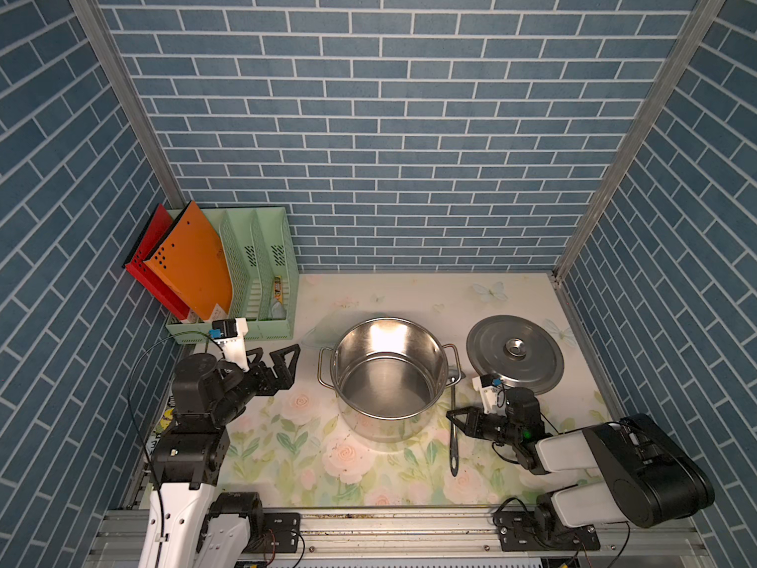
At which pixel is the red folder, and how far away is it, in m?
(161, 220), 0.917 m
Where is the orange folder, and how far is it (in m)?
(195, 266), 1.017 m
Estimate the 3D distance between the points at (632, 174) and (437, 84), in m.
0.562
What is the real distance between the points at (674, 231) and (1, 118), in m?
1.253
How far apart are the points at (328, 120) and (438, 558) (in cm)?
99.2
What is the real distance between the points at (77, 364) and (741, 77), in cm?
133.5
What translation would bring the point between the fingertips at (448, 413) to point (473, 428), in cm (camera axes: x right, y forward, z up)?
3.4, -10.5, -0.2
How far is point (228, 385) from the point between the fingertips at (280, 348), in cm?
14.2
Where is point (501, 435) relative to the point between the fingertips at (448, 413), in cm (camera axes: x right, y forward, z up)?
9.1, -11.3, -1.4
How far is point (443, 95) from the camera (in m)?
0.837
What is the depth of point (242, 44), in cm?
76.3
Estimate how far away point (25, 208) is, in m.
0.588
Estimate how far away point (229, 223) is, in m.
1.025
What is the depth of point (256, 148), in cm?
93.3
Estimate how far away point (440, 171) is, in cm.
98.2
